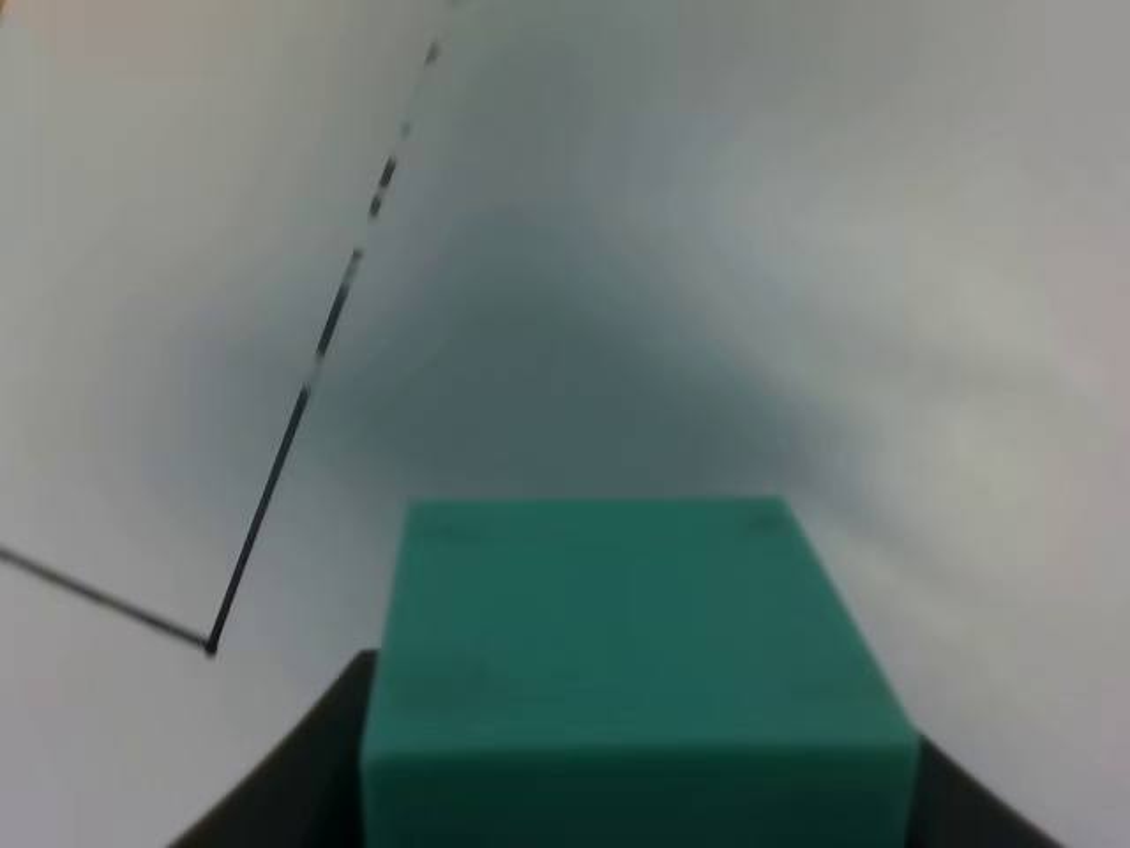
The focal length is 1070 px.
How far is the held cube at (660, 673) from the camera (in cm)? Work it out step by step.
Actual size ≈ 5.1 cm
Edges: (376, 673), (880, 673)
Apparent size = 880 - 376 = 504 px
Depth = focal length × actual size / apparent size = 1070 × 5.1 / 504 = 10.8 cm
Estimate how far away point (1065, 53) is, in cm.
21.4
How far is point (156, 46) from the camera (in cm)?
23.1
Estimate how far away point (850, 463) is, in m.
0.229
